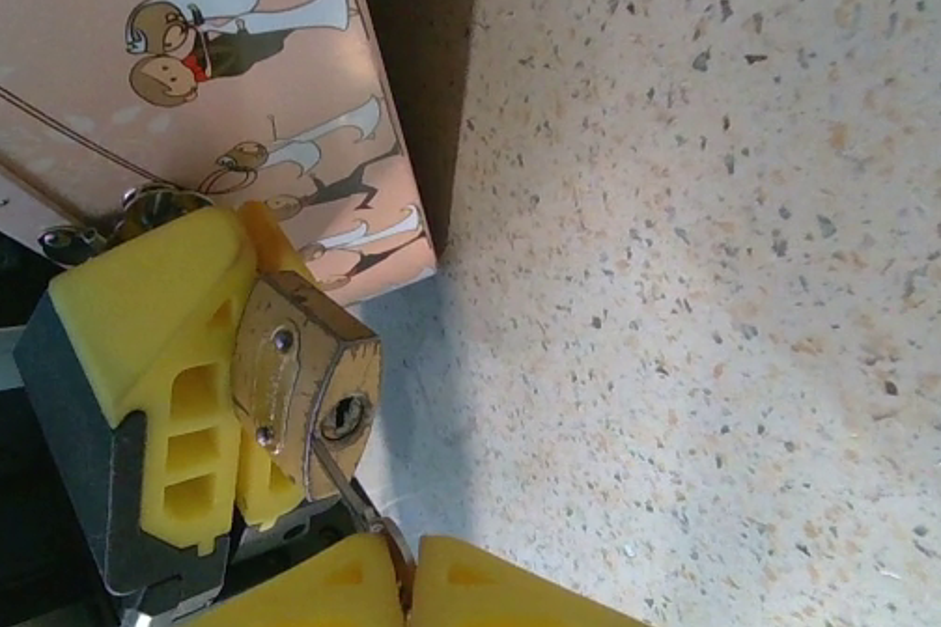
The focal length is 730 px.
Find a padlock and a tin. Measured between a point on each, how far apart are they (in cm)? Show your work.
Padlock: at (307, 383), depth ≈ 11.2 cm
Tin: at (23, 0), depth ≈ 10.3 cm
Offset in the image plane ≈ 6.8 cm
Depth offset = 11.2 − 10.3 = 0.9 cm
Distance = √(offset in the image plane² + depth offset²) = √(6.8² + 0.9²) = 6.9 cm
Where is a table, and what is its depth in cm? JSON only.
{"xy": [732, 318], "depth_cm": 13.4}
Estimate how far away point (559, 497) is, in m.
0.22
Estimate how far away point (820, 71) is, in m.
0.10
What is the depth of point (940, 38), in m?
0.09
